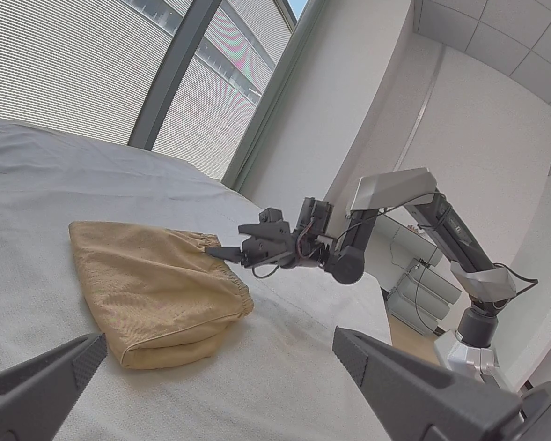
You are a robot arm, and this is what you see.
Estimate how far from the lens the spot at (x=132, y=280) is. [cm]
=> 25.5 centimeters
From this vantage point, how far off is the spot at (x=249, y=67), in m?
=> 1.748 meters
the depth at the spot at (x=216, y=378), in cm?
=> 24.9 centimeters
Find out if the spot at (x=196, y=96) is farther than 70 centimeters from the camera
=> Yep
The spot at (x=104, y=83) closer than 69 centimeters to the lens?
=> Nope
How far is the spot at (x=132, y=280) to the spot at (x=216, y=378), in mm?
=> 157 millimeters
